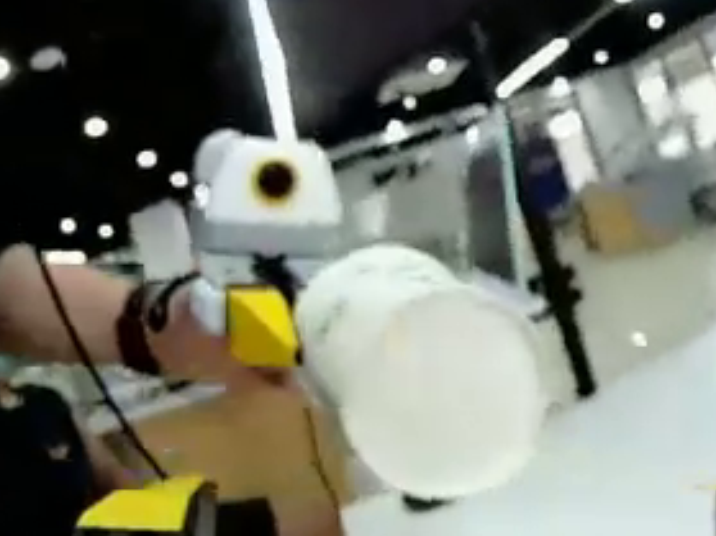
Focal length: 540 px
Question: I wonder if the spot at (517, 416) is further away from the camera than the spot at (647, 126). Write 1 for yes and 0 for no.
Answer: 0

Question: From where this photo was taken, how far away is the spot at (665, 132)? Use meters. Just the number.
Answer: 4.65

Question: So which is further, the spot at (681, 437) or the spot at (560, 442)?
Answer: spot at (560, 442)

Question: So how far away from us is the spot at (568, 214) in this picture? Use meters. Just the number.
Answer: 5.20

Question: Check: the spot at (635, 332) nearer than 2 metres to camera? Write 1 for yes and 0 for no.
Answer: 0

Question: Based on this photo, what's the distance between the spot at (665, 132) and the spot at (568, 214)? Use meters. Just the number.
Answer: 1.32

